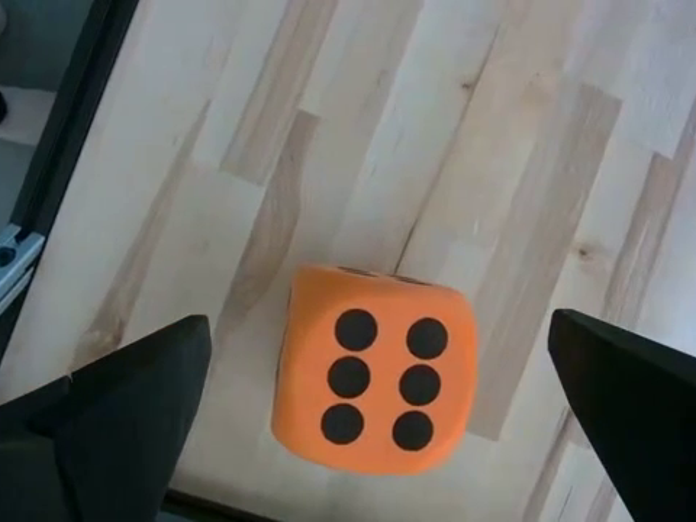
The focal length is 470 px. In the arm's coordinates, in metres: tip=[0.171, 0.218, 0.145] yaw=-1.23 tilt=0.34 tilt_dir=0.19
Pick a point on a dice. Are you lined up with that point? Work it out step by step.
Dice: at (380, 347)
Where the gripper would land: (363, 300)
Gap right in the image ≈ 0.007 m
Gap up in the image ≈ -0.018 m
Image right, in the arm's axes = (cos(yaw), sin(yaw)) = (cos(-1.23), sin(-1.23)) = (0.334, -0.942)
Image up, in the arm's axes = (-sin(yaw), cos(yaw)) = (0.942, 0.334)
Move = gap right · image right + gap up · image up = 0.007 · (0.334, -0.942) + (-0.018) · (0.942, 0.334) = (-0.015, -0.013) m
New position = tip + move = (0.171, 0.218) + (-0.015, -0.013) = (0.156, 0.205) m
Distance to move = √((-0.015)² + (-0.013)²) = 0.01985 m
Lined up (within 0.02 m)? 0.01985 < 0.02, so yes
